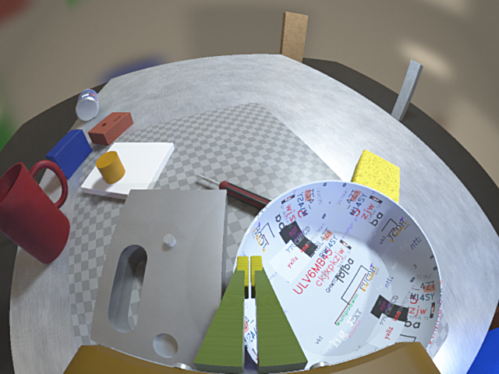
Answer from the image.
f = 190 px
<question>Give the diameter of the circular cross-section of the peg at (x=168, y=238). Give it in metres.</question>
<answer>0.009 m</answer>
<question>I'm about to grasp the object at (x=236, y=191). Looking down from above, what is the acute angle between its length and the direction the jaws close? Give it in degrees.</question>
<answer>28 deg</answer>
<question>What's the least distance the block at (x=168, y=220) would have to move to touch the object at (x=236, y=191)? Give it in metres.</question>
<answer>0.012 m</answer>
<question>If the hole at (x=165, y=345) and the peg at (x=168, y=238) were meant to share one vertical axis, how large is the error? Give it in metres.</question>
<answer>0.083 m</answer>
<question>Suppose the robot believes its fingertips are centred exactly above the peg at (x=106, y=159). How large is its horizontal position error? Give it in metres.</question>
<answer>0.220 m</answer>
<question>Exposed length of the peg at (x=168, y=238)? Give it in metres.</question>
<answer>0.006 m</answer>
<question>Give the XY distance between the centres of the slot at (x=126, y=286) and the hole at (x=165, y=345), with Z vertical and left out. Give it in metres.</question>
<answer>0.054 m</answer>
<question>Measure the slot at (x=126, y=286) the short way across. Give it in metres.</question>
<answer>0.028 m</answer>
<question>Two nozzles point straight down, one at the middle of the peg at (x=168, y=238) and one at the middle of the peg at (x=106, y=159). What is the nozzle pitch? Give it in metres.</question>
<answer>0.154 m</answer>
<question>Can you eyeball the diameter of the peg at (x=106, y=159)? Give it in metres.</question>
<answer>0.034 m</answer>
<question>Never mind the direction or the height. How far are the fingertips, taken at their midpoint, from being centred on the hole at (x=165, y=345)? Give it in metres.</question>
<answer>0.080 m</answer>
